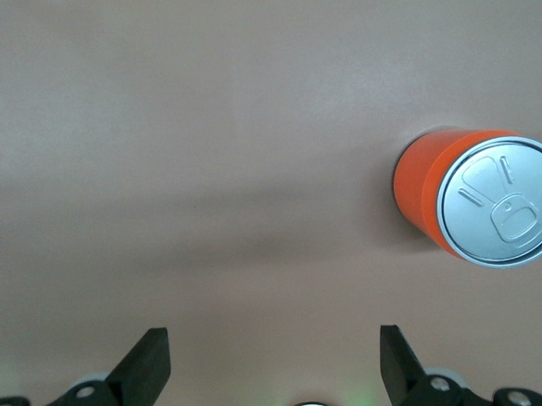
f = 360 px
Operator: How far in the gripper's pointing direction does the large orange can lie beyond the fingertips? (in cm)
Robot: 27.5 cm
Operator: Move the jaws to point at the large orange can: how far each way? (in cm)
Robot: 24.5 cm right; 3.6 cm up
